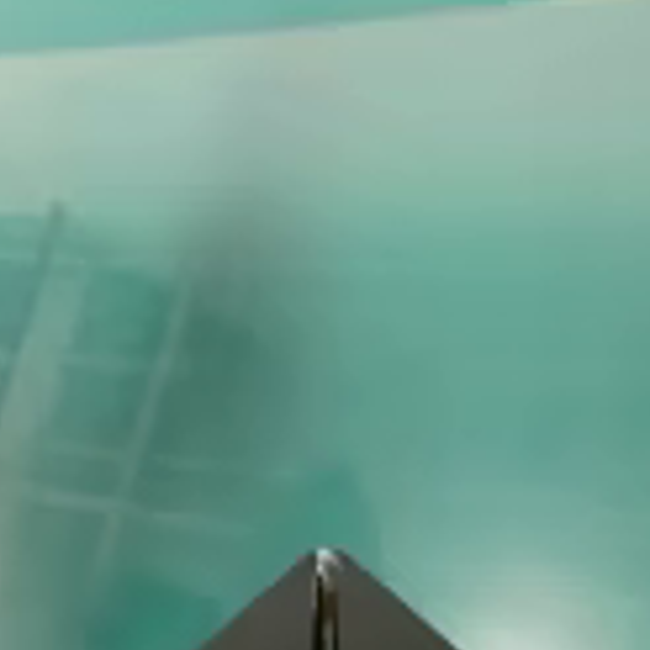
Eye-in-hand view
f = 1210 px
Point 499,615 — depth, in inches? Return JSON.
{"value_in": 20}
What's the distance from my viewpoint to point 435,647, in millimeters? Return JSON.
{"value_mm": 132}
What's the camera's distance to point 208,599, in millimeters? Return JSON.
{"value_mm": 580}
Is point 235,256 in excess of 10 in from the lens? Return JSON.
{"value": true}
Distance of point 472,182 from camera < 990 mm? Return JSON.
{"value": true}
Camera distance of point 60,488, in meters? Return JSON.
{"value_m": 0.65}
